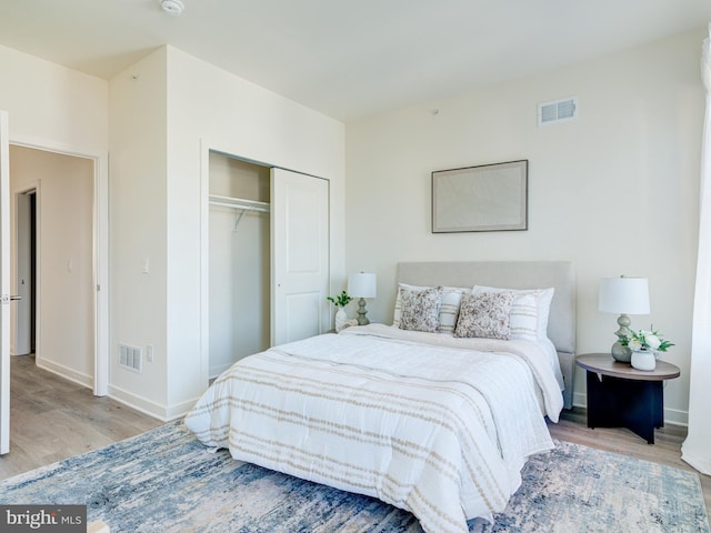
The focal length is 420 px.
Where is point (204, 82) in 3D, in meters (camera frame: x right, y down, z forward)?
(-1.21, -1.48, 3.35)

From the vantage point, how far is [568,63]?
3.37m

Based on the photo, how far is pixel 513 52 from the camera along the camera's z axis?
3174 mm

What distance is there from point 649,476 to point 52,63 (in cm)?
498

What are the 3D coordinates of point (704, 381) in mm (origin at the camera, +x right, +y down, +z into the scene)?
(2116, 696, 2523)

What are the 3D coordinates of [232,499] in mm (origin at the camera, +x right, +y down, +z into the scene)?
(-604, 1144, 2049)

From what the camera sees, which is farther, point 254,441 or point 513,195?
point 513,195

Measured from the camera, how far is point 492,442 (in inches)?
74.8

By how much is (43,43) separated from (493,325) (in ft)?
12.7

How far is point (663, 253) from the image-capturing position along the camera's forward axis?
3.02 meters

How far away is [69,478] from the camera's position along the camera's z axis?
224 centimetres

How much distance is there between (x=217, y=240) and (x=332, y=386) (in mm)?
2572

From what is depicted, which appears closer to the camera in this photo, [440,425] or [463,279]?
[440,425]

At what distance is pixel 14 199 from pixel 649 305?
21.6 ft

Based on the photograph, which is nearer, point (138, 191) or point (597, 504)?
point (597, 504)

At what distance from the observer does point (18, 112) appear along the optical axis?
313 centimetres

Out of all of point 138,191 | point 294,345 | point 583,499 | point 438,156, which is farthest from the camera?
point 438,156

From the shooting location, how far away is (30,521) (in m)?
1.04

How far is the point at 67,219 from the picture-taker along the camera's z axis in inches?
165

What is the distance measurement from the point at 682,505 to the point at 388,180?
3.43 m

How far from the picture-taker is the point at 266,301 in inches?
184

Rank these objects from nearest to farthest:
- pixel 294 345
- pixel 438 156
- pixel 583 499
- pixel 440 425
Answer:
pixel 440 425
pixel 583 499
pixel 294 345
pixel 438 156

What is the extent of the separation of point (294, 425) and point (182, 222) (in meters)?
1.88
